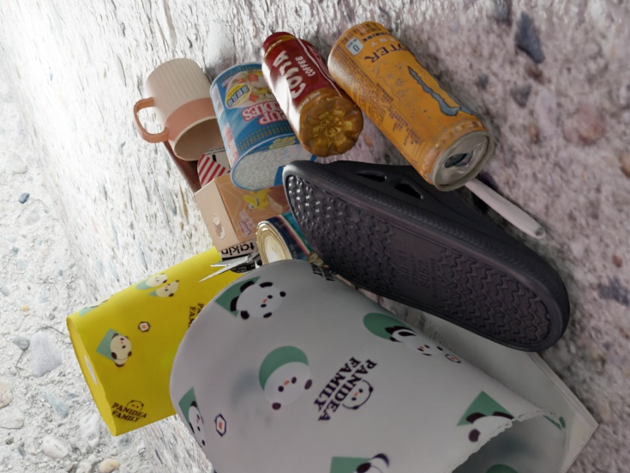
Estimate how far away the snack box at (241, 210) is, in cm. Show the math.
Opposite edges: (206, 228), (284, 193)
Actual size ≈ 10.0 cm
Size in pixels = √((284 − 206)² + (228 − 193)²) = 85 px
Focal length ≈ 790 px
Depth = focal length × actual size / size in pixels = 790 × 10.0 / 85 = 92.9 cm
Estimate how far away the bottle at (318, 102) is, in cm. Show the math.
Opposite edges: (266, 38), (349, 150)
Actual size ≈ 12.6 cm
Size in pixels = √((349 − 266)² + (150 − 38)²) = 139 px
Depth = focal length × actual size / size in pixels = 790 × 12.6 / 139 = 71.6 cm
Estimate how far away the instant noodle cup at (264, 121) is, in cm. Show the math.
Opposite edges: (217, 76), (281, 184)
Actual size ≈ 13.3 cm
Size in pixels = √((281 − 217)² + (184 − 76)²) = 126 px
Depth = focal length × actual size / size in pixels = 790 × 13.3 / 126 = 83.4 cm
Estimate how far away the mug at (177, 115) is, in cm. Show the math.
Opposite edges: (182, 58), (182, 160)
Actual size ≈ 12.9 cm
Size in pixels = 160 − 58 = 102 px
Depth = focal length × actual size / size in pixels = 790 × 12.9 / 102 = 99.9 cm
